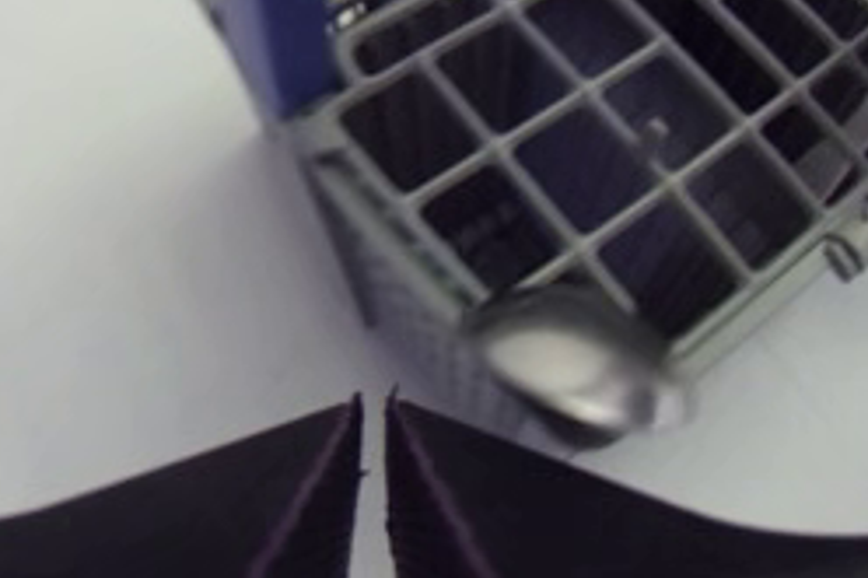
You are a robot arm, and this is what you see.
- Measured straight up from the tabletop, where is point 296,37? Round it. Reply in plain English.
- Point 296,37 is 5 inches above the tabletop.
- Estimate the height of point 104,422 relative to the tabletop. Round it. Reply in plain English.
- Point 104,422 is 0 inches above the tabletop.
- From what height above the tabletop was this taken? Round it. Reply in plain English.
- The camera is 9 inches above the tabletop.
